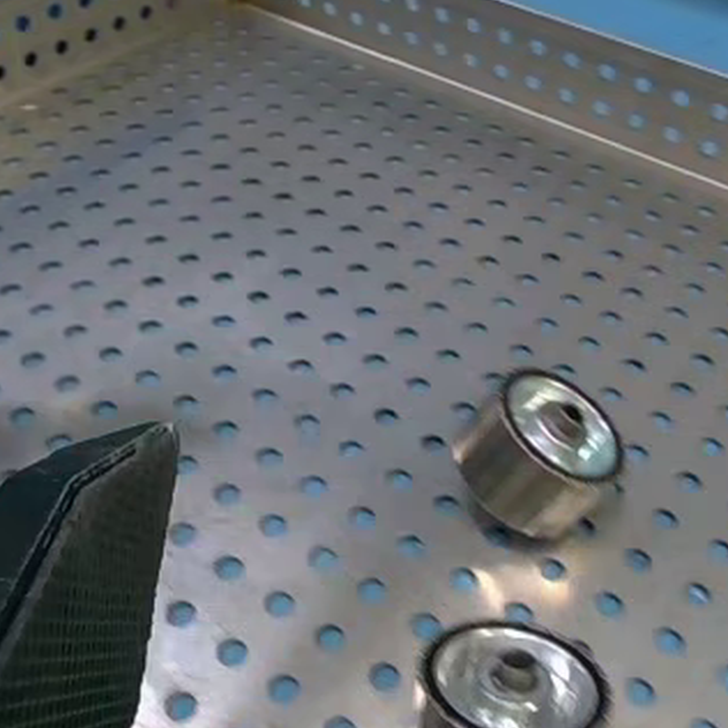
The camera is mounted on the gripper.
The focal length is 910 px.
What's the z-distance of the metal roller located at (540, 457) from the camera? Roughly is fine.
8 in
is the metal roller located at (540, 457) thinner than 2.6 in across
Yes
